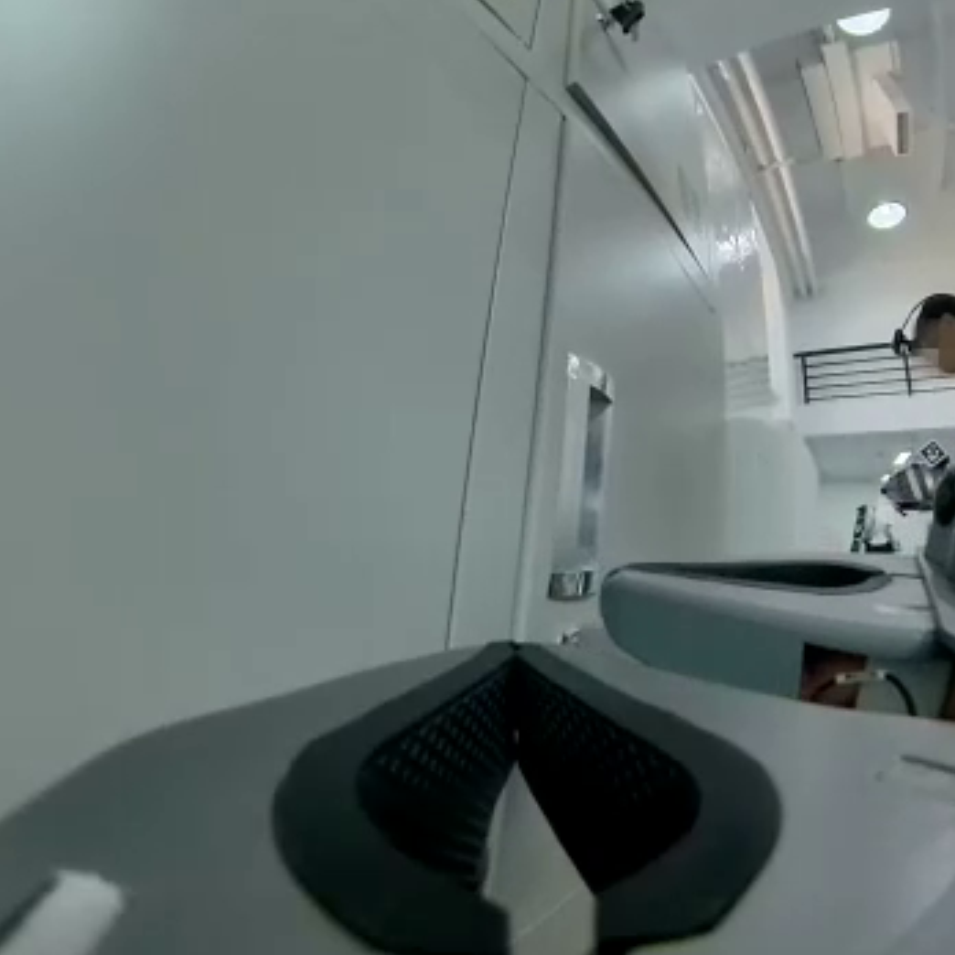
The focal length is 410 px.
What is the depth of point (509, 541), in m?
0.155
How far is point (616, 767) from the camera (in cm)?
6.6
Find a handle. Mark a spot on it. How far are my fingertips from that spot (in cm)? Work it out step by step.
Where the fingertips would meet: pixel (545, 636), depth ≈ 11.0 cm
Handle: pixel (585, 382), depth ≈ 19.8 cm
Forward = object depth − fingertip depth = 19.8 − 11.0 = 8.8 cm
Right of the fingertips ≈ 2.6 cm
Down from the fingertips ≈ -8.4 cm
Straight-line distance = √(forward² + right² + down²) = √(8.8² + 2.6² + (-8.4)²) = 12.4 cm
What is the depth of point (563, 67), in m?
0.210
